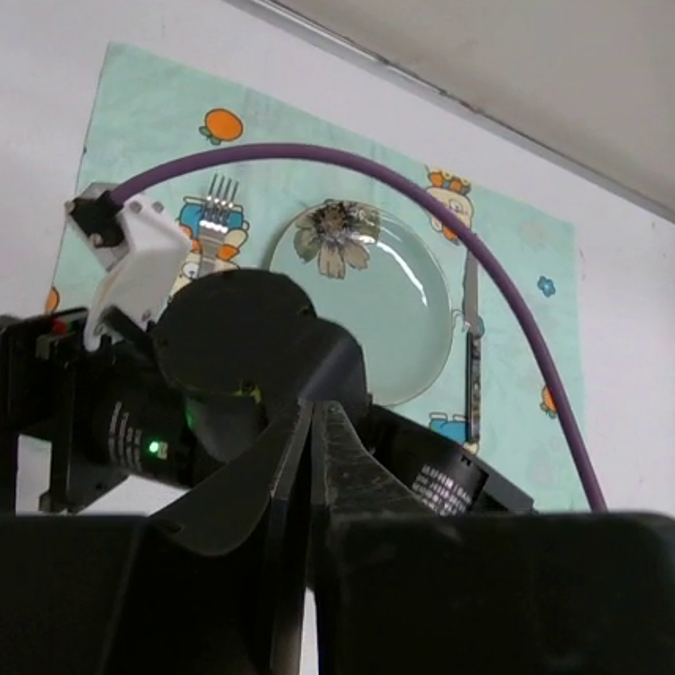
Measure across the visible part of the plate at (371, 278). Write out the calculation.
Actual size ≈ 19.9 cm
Edges: (310, 210), (439, 371)
Size in pixels = sqrt((439 - 310)^2 + (371 - 210)^2) = 206 px
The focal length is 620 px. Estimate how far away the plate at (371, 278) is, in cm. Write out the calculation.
Depth = focal length * actual size / size in pixels = 620 * 19.9 / 206 = 59.9 cm
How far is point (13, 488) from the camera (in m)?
0.268
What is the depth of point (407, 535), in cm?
3.3
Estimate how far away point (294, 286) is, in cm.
22.8
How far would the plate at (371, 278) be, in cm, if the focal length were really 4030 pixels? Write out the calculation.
Depth = focal length * actual size / size in pixels = 4030 * 19.9 / 206 = 389.3 cm
